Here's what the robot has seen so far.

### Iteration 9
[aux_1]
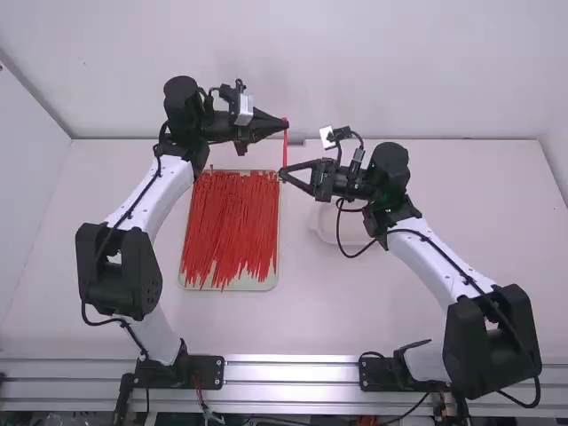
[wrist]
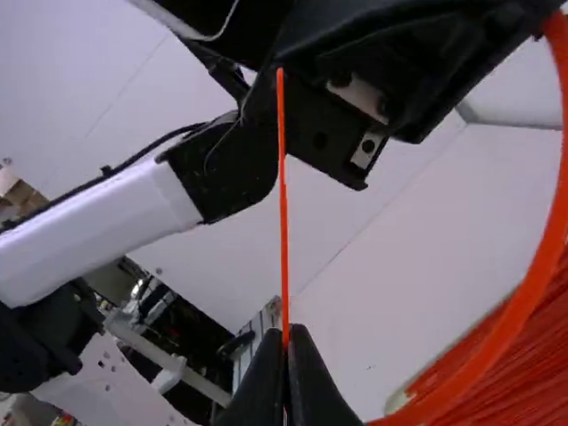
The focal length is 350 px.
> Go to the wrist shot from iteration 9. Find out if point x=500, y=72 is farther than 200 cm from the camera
No.

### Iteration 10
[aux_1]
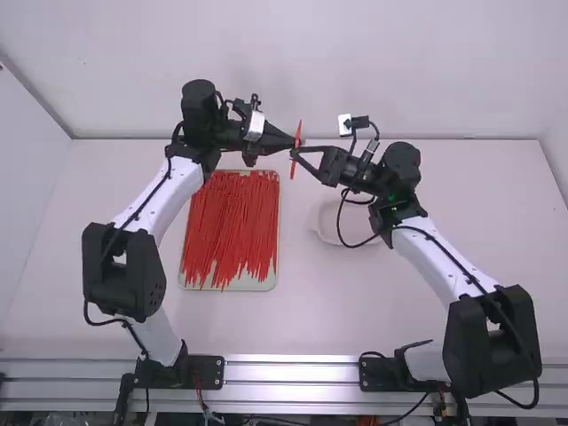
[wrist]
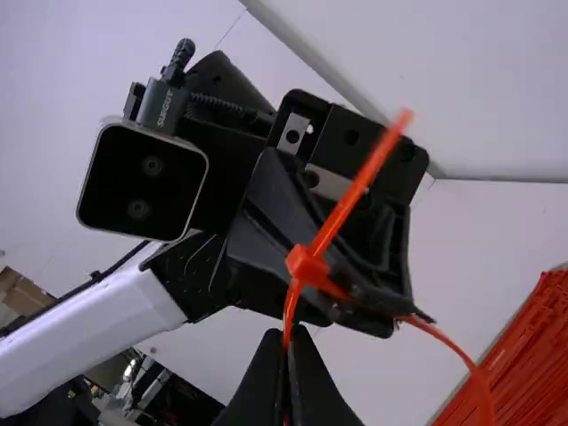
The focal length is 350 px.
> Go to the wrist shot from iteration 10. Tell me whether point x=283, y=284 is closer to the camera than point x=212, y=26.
Yes.
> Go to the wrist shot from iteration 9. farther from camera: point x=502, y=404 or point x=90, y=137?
Point x=90, y=137.
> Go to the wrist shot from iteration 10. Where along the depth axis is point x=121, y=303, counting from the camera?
Approximately 24.8 cm.
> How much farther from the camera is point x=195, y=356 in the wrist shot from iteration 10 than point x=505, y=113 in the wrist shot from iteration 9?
12.8 cm.
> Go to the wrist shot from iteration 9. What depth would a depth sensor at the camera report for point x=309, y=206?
Approximately 82.2 cm.
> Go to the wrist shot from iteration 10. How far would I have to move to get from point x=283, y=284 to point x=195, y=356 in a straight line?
Approximately 76.7 cm.
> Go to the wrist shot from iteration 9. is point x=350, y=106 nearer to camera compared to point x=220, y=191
Yes.
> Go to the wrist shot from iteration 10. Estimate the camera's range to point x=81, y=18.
Approximately 71.8 cm.
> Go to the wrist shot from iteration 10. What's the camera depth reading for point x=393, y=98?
Approximately 74.9 cm.
